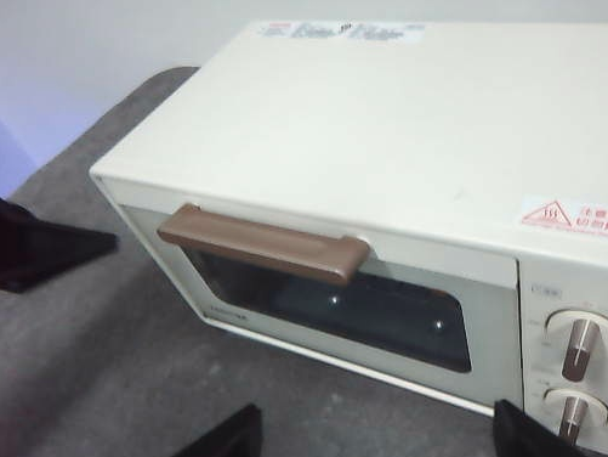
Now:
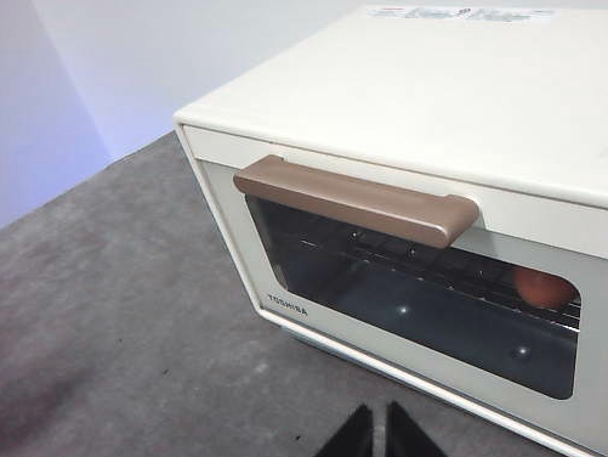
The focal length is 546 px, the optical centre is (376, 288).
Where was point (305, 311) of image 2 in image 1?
[245, 318]
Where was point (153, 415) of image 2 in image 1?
[124, 427]
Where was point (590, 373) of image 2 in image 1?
[480, 355]
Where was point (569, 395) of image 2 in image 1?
[469, 370]
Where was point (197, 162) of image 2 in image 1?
[120, 207]
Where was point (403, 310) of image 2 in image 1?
[334, 300]
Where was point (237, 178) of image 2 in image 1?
[162, 232]
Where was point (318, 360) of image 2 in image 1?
[265, 355]
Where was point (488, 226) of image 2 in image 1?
[381, 257]
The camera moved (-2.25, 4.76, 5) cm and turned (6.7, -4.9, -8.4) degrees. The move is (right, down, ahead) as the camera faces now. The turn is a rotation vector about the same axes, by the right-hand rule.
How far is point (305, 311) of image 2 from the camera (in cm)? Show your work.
Same point in image 1: (245, 318)
Lens distortion: small
With the camera's turn undone = (245, 318) rotated by (-6.7, 4.9, 8.4) degrees = (285, 365)
Disparity in y = 365 − 311 = 54 px
Pixels from centre = 365 − 288 = 77 px
Depth = (focal length × move down − pixels from centre × move ahead) / disparity = (546 × 4.76 − 77 × 5) / 54 = (2598.96 − 385) / 54 = 2213.96 / 54 = 41.0 cm
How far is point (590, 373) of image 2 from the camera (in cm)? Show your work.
Same point in image 1: (480, 355)
Lens distortion: small
With the camera's turn undone = (480, 355) rotated by (-6.7, 4.9, 8.4) degrees = (516, 442)
Disparity in x = 516 − 590 = -74 px
Pixels from centre = 516 − 376 = 140 px
Depth = (focal length × move right − pixels from centre × move ahead) / disparity = (546 × (-2.25) − 140 × 5) / (-74) = (-1228.5 − 700) / (-74) = -1928.5 / (-74) = 26.1 cm
